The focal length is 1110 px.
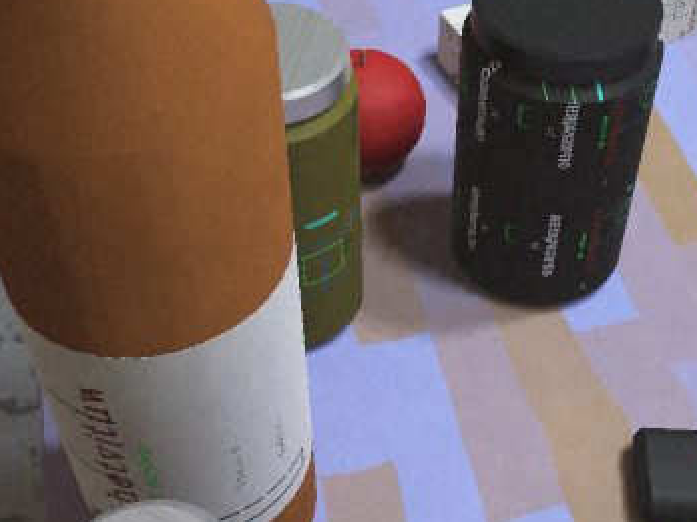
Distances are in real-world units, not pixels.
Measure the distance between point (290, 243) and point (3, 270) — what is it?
0.081 m

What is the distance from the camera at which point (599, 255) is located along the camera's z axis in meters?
0.503

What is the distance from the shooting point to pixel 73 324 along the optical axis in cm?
31.1

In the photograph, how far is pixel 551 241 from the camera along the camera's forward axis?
0.485 m

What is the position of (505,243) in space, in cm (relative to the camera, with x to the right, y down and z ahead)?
(7.0, -0.8, 49.4)

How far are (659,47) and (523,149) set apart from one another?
7.0 centimetres

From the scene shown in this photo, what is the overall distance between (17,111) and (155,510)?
117 mm

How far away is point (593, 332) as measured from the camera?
0.514 m

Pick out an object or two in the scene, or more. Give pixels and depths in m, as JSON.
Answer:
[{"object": "plug", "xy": [683, 478], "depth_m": 0.440}, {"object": "bottle", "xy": [127, 149], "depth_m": 0.261}]

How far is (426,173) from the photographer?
587 millimetres

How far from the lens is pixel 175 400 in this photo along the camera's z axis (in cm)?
33.6

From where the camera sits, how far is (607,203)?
18.74 inches

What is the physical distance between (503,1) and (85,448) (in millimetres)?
230

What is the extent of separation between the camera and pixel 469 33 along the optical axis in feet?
1.481

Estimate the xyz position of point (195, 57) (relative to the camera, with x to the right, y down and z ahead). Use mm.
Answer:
(-36, -48, 263)
